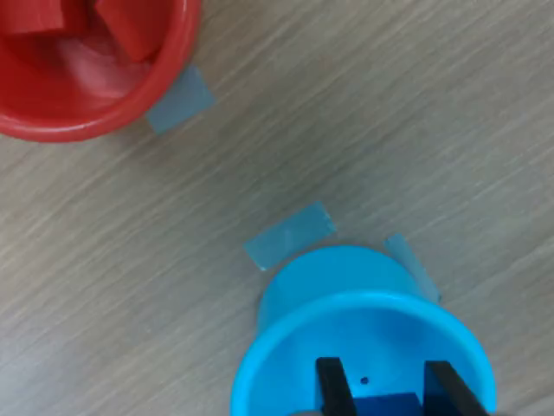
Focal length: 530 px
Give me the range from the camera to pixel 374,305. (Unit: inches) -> ~7 in
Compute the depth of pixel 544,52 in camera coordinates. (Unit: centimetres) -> ~23 cm
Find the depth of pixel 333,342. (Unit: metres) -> ~0.27 m
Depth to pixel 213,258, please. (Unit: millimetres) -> ~261 mm
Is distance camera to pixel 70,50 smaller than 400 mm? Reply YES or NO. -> YES
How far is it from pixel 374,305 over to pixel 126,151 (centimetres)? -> ~13 cm
